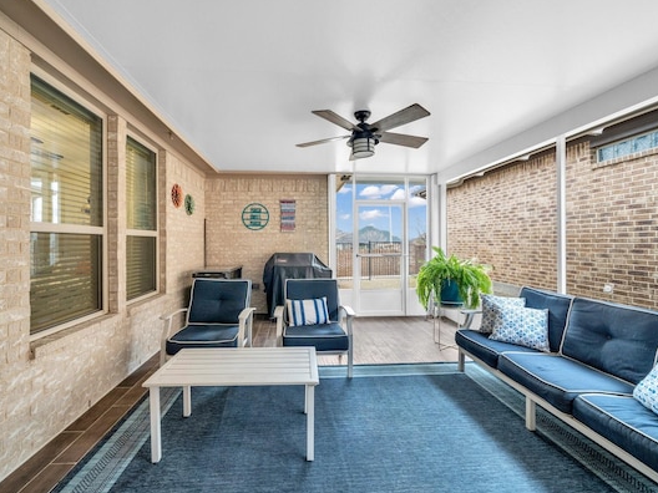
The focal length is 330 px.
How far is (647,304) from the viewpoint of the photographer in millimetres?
2781

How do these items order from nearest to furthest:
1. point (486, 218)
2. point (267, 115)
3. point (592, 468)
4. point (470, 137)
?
1. point (592, 468)
2. point (267, 115)
3. point (470, 137)
4. point (486, 218)

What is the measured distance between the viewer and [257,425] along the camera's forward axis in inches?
93.1

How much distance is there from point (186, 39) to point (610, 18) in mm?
2484

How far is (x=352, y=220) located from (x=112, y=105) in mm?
3958

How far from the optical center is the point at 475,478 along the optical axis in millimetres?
1903

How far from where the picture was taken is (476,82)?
8.70 feet

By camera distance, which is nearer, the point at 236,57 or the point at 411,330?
the point at 236,57

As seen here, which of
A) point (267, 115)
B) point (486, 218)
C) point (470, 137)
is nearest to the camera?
point (267, 115)

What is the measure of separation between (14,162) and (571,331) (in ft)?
13.3

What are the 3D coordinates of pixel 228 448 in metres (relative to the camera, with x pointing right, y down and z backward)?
(-0.65, 1.31, -2.09)

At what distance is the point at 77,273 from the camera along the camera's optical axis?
255cm

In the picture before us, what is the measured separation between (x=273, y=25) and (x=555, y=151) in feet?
11.3

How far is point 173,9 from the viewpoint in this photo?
1.75 m

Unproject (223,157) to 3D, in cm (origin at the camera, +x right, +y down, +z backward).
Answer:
(-157, -132, -479)

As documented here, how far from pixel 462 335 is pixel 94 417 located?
3228 millimetres

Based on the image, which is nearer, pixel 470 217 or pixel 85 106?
pixel 85 106

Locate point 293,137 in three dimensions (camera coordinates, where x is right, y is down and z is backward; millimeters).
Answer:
(-433, -1298, -3889)

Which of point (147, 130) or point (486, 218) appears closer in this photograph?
point (147, 130)

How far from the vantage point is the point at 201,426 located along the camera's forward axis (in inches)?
91.7

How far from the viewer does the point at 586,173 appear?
3.35 m

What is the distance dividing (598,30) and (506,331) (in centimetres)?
226

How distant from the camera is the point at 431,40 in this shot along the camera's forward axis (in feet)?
6.83
